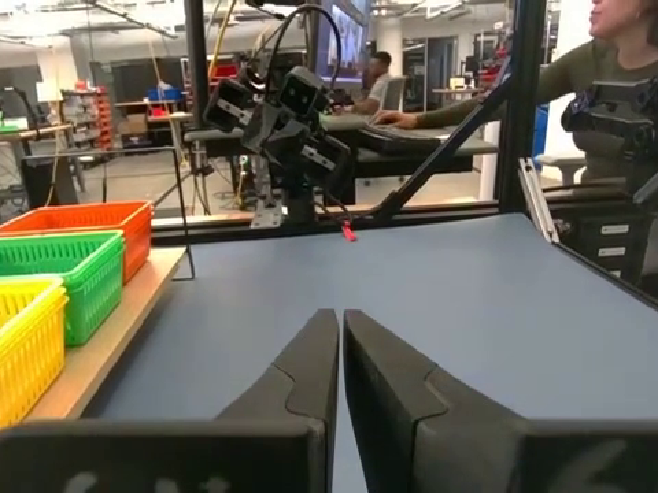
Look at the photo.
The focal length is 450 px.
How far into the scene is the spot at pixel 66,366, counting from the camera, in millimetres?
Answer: 359mm
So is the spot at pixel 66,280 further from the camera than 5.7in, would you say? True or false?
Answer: true
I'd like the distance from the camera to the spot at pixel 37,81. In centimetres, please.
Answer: 348.5cm
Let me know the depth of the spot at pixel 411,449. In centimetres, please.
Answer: 6.0cm
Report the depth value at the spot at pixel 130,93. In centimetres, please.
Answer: 356.3cm
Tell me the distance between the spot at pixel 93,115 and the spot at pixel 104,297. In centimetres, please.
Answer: 363.8cm
